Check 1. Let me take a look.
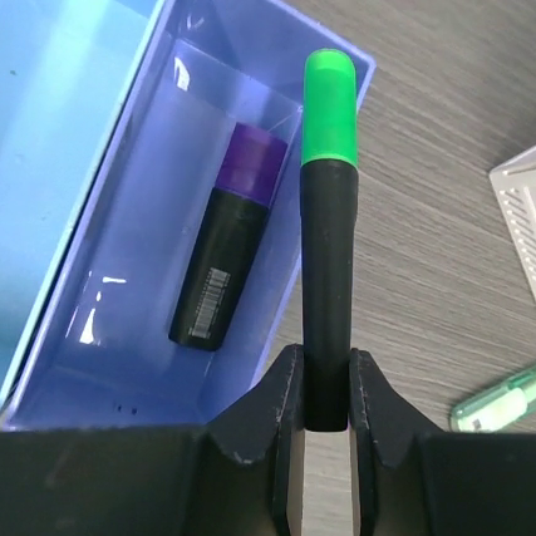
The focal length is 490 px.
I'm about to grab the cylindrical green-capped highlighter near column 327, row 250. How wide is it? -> Roughly 1.4 cm
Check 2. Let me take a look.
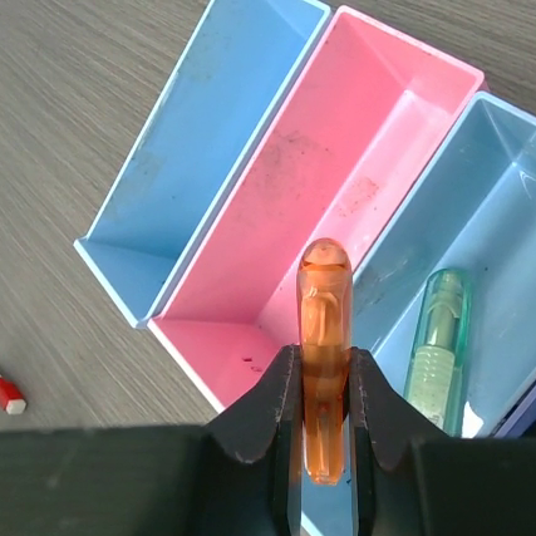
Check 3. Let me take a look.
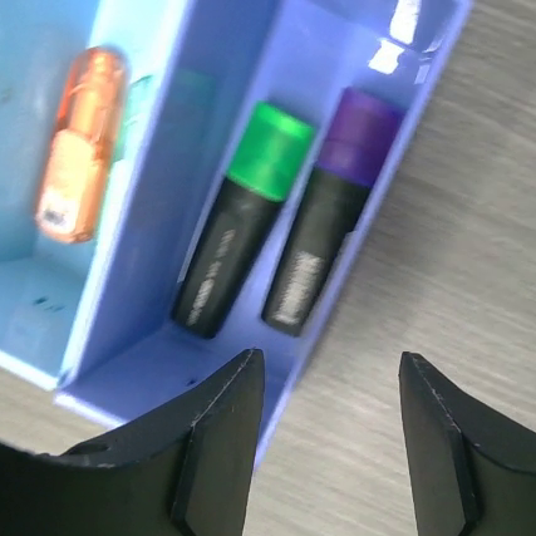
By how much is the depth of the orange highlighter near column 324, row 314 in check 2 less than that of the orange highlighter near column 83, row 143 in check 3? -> 9.0 cm
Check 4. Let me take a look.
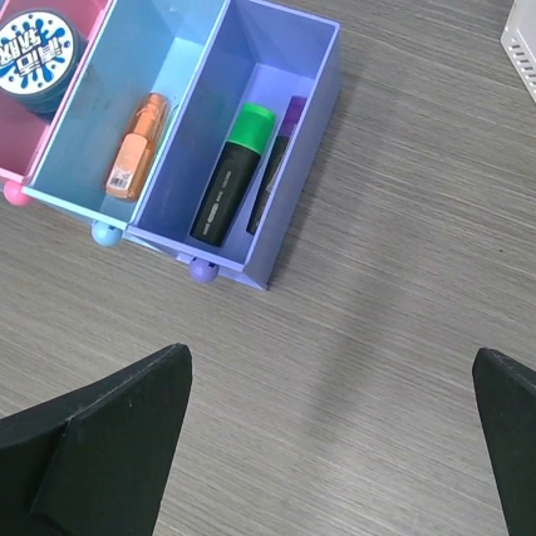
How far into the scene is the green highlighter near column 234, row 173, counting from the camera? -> Roughly 34.6 cm
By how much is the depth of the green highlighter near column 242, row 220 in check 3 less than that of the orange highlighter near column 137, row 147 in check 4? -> 15.3 cm
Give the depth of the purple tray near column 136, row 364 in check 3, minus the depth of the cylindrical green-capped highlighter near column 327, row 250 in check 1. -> 6.7 cm
